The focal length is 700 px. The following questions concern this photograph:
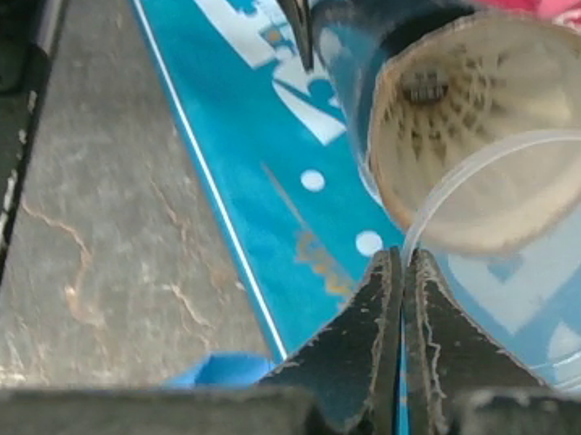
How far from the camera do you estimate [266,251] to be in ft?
1.525

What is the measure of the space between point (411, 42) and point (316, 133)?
34.1 cm

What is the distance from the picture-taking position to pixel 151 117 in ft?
1.776

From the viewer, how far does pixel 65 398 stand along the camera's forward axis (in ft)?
0.122

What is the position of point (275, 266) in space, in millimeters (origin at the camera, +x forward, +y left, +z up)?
(459, 7, -31)

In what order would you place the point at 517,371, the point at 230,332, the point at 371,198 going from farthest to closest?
the point at 371,198
the point at 230,332
the point at 517,371

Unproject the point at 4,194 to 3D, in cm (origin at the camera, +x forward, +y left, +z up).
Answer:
(51.4, 19.0, 1.6)

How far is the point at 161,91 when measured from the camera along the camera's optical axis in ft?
1.811

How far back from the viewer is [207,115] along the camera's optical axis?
0.524 meters

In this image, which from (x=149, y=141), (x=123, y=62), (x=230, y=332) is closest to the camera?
(x=230, y=332)

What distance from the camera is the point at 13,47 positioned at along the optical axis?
55.9 centimetres

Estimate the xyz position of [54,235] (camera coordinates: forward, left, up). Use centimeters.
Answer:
(49.8, 15.3, -1.1)

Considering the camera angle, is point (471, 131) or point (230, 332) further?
point (230, 332)

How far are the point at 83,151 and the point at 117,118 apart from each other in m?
0.034

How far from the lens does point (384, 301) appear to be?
0.110 meters

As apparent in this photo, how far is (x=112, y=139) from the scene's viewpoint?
0.533 meters

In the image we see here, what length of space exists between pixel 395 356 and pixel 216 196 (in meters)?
0.400

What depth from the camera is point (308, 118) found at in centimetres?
52.4

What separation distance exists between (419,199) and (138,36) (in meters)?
0.438

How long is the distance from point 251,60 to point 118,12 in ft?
0.406

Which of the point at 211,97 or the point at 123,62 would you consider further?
the point at 123,62

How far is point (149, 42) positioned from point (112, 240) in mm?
165

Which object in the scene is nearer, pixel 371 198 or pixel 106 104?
pixel 371 198
